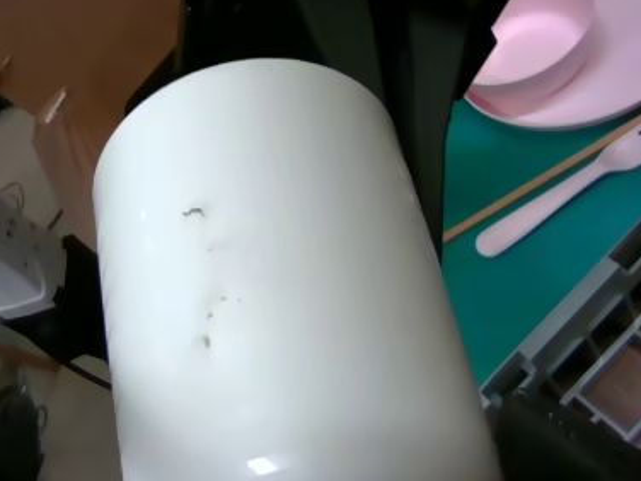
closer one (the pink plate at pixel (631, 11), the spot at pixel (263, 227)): the spot at pixel (263, 227)
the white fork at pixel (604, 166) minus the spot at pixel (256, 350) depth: 33 centimeters
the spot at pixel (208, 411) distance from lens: 8 centimeters
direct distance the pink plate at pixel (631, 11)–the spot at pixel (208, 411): 50 centimeters
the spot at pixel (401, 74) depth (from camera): 15 centimeters
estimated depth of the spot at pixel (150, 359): 9 centimeters
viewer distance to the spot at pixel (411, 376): 8 centimeters
